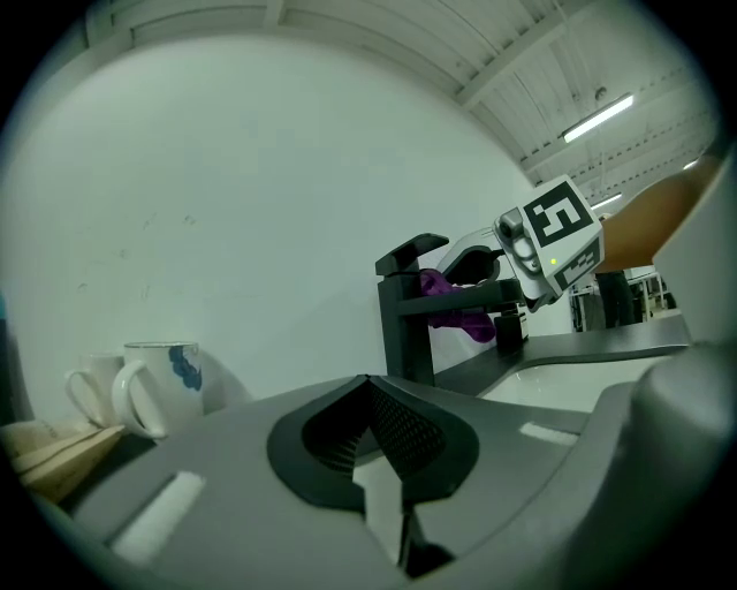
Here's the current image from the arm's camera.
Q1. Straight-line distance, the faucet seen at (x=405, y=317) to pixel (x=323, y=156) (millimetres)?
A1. 319

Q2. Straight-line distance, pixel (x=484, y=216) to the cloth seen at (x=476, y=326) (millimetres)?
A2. 466

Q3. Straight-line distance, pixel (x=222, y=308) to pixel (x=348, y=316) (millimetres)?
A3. 159

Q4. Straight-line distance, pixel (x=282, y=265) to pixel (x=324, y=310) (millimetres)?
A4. 80

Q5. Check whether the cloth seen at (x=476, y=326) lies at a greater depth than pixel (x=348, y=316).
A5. no

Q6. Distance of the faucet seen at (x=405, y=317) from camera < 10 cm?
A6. no

